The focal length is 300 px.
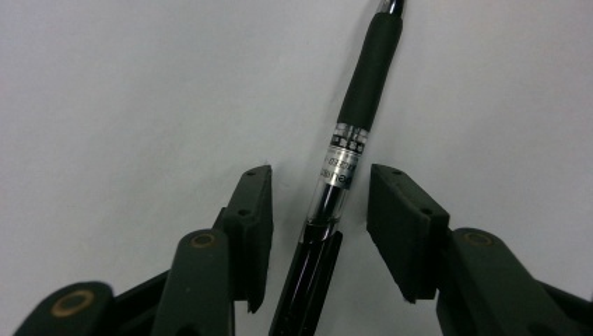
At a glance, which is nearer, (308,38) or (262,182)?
(262,182)

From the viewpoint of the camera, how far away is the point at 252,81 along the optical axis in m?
0.11

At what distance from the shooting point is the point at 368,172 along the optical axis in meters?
0.11

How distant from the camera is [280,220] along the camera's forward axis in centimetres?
11.3

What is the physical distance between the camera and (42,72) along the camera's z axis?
4.55 inches

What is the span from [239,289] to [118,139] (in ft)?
0.27

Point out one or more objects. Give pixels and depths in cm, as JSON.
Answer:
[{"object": "pen", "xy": [346, 150], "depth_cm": 10.2}]

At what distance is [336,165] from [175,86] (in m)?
0.07

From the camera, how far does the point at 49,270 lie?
119 millimetres

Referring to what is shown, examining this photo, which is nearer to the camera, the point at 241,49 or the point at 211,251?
the point at 211,251

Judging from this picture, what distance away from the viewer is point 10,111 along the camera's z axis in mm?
117

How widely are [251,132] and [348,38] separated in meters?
0.05

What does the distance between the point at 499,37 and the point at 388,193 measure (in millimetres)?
75

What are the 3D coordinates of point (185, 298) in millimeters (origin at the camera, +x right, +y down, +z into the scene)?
(-18, 21, 50)

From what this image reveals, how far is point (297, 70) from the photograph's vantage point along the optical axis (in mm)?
110

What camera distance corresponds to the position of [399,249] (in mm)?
78

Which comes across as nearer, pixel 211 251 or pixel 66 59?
pixel 211 251

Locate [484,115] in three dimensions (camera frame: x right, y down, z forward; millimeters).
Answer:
(67, -19, 107)
